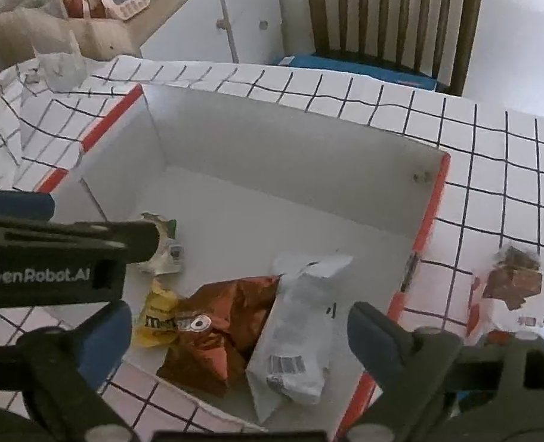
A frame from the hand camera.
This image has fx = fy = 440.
Going by depth from the camera, is point (117, 163) the nearer one relative to the white-and-grey pouch at (299, 336)? Reply YES or NO. NO
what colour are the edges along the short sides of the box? red
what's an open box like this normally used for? holding or storing things
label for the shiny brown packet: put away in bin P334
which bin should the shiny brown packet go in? the shiny brown packet should go in bin P334.
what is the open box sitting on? a checked cloth
